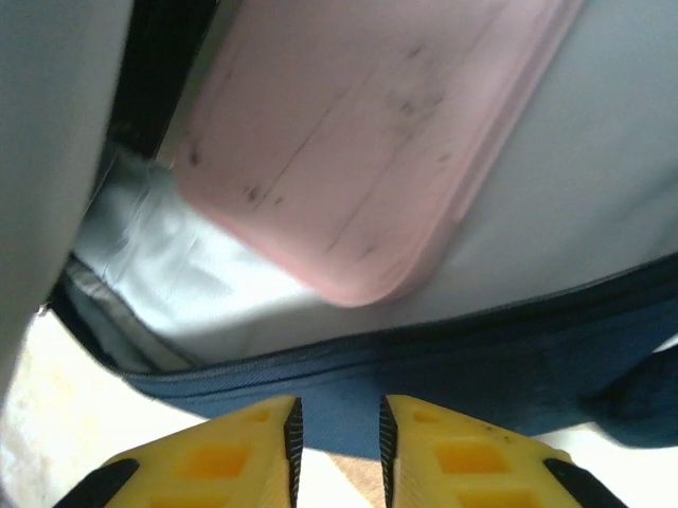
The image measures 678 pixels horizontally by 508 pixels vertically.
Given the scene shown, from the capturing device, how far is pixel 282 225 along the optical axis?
11.8 centimetres

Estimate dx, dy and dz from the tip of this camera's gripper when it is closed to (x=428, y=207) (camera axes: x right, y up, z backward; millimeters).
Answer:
(21, 47, -6)

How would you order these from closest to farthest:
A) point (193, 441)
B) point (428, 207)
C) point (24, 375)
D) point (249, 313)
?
point (193, 441) → point (428, 207) → point (249, 313) → point (24, 375)

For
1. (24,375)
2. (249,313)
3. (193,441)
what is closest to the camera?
(193,441)

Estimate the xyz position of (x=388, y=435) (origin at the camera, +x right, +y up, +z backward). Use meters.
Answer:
(0.011, -0.038, -0.090)

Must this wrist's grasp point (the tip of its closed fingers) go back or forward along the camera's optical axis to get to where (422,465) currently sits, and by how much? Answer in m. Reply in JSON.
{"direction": "back", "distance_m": 0.031}

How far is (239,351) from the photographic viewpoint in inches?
6.23

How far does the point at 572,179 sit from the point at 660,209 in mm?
22

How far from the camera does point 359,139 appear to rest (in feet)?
0.351

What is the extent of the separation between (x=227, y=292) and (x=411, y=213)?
8.9cm

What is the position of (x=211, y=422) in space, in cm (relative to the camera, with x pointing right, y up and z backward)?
(-2.4, -3.0, -7.7)

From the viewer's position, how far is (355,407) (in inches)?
4.66

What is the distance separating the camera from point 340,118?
10.9 cm

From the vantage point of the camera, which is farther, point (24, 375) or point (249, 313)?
point (24, 375)

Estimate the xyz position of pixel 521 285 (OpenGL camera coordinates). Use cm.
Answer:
(5.2, -0.8, -11.8)

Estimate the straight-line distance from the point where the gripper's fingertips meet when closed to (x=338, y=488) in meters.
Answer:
0.126

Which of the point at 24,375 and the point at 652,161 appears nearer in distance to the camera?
the point at 652,161

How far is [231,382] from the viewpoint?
13.2cm

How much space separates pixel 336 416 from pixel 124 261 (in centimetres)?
12.9

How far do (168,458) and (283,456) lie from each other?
0.90 inches

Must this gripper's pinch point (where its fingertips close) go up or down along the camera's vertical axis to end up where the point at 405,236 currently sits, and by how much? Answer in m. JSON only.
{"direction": "up", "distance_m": 0.041}

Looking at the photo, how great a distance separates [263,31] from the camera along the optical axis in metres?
0.120

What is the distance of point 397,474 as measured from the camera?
0.079 meters

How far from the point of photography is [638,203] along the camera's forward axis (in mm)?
107

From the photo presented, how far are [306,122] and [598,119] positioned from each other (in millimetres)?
77

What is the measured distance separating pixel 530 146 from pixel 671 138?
0.105 ft

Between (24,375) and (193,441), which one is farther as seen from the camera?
(24,375)
